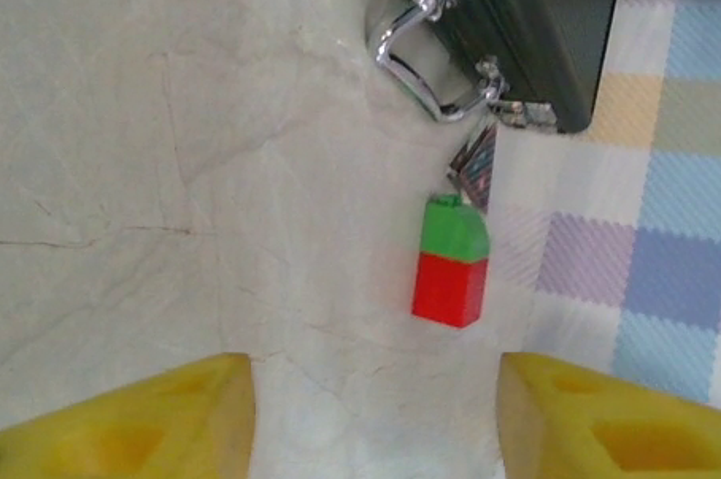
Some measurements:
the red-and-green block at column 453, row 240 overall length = 2.9 inches
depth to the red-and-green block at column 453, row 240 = 14.0 inches
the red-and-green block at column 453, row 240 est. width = 1.5 inches
